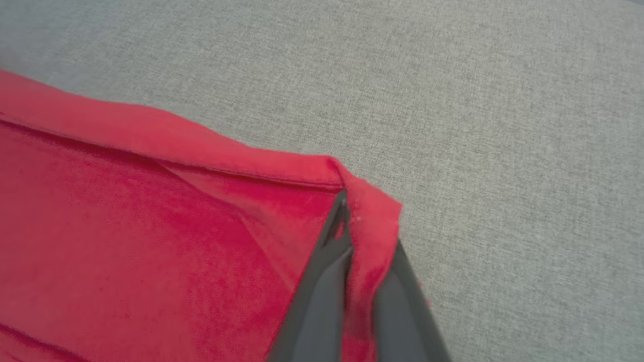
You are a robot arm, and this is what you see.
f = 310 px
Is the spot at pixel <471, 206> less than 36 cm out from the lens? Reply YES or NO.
YES

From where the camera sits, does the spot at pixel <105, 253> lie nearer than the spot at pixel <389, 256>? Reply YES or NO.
NO

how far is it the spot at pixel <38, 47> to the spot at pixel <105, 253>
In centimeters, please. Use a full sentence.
In the real scene, the spot at pixel <38, 47> and the spot at pixel <105, 253> are separated by 16.7 cm, point to point.

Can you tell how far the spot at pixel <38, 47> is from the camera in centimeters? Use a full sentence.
The distance between the lens and the spot at pixel <38, 47> is 21.7 cm.

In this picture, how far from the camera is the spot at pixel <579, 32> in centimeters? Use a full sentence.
The camera sees the spot at pixel <579, 32> at a depth of 19.9 cm.

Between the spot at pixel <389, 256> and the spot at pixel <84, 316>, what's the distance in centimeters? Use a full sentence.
The Euclidean distance from the spot at pixel <389, 256> to the spot at pixel <84, 316> measures 15.0 cm.

